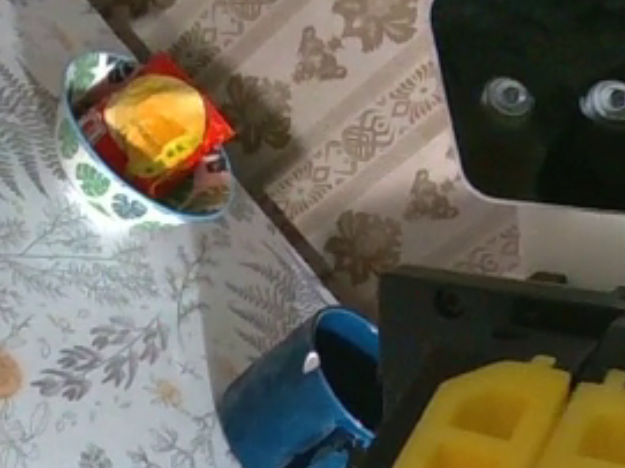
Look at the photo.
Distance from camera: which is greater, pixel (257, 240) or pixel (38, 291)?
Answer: Pixel (257, 240)
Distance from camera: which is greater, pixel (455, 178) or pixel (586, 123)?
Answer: Pixel (455, 178)
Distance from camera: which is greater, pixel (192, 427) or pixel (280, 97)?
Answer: Pixel (280, 97)
